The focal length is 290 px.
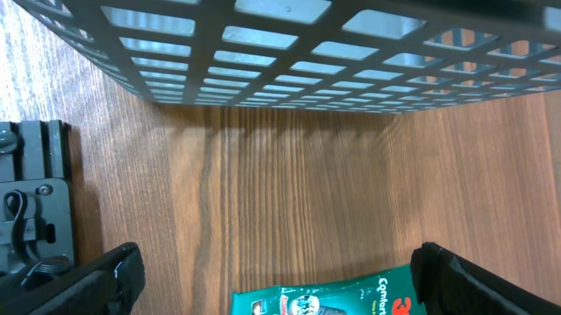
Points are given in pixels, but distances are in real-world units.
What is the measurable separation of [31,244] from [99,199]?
59 mm

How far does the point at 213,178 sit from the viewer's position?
0.997 ft

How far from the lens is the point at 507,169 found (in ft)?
1.557

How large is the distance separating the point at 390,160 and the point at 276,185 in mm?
168

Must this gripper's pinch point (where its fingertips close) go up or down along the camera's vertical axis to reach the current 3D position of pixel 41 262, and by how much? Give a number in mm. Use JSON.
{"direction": "down", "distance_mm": 49}

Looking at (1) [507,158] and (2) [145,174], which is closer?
(2) [145,174]

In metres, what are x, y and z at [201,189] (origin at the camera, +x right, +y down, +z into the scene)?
(-0.084, 0.033, 0.299)

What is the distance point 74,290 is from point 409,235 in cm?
40.4

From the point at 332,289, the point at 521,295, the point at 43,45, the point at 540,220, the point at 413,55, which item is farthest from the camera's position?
the point at 540,220

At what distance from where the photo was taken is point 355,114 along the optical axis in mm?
373

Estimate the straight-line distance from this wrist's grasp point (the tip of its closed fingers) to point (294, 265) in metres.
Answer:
0.250

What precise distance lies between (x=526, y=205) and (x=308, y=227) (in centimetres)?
41.8

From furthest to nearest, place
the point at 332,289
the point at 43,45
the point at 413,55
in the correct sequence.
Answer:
the point at 332,289
the point at 43,45
the point at 413,55

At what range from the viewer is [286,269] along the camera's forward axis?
324 millimetres

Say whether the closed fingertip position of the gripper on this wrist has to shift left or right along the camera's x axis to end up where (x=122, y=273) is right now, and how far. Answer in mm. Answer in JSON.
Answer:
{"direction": "left", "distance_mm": 46}

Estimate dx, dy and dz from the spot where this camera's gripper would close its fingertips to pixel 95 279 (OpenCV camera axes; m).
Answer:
(-0.046, -0.003, -0.024)

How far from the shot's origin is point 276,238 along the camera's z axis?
0.323m

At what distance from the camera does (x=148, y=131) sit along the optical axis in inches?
11.21

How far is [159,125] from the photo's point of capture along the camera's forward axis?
289mm

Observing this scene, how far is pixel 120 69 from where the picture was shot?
0.157 m

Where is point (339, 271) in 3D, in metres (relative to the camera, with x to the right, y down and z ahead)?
(0.072, 0.139, 0.348)

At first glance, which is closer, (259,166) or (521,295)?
(521,295)

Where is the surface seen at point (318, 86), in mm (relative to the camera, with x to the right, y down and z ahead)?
(24, -47, 185)

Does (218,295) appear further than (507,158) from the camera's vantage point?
No

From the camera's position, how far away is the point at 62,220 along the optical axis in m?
0.230

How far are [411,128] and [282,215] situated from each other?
0.228 metres

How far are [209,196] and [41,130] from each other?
0.156 metres
